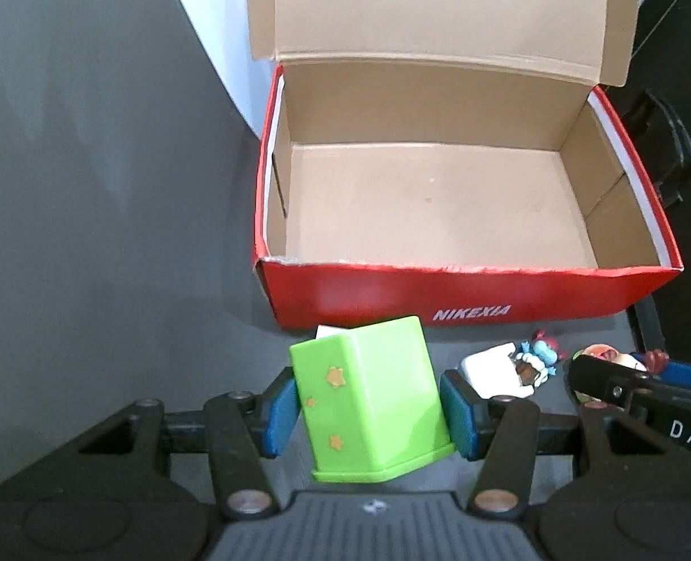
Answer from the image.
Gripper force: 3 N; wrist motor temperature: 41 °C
1. What distance separates the green block at (372, 398) from the camera (cm)?
12.7 cm
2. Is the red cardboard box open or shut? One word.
Open
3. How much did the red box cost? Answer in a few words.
Can't tell from the photo.
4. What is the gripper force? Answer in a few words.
3 N
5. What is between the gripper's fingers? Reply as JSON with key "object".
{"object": "green block with star marks"}
